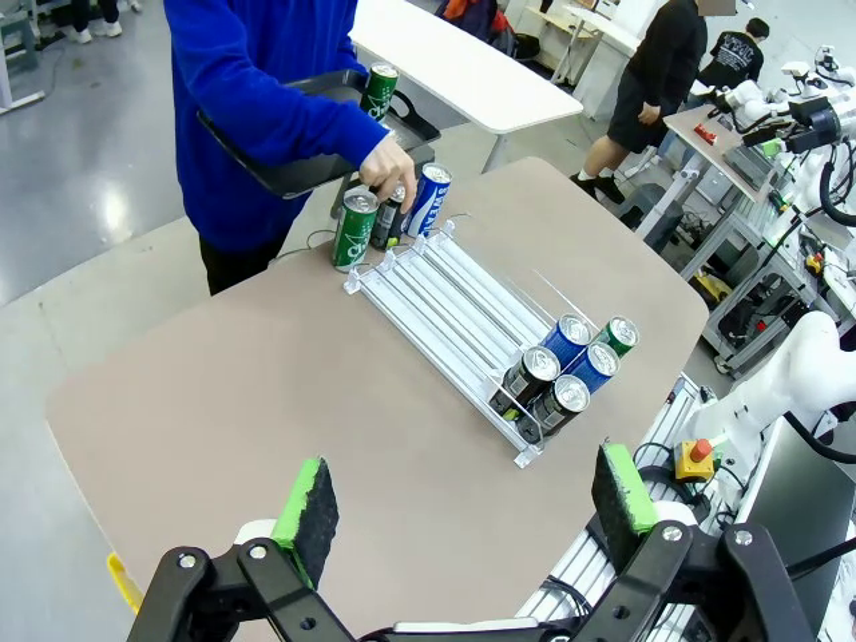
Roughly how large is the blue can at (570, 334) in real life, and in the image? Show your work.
Real size: about 6.0 cm
Edges: (553, 352), (584, 322)
Apparent size = sqrt((584 - 553)^2 + (352 - 322)^2) = 43 px
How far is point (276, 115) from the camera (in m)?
0.599
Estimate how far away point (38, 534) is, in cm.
101.0
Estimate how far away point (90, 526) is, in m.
1.101
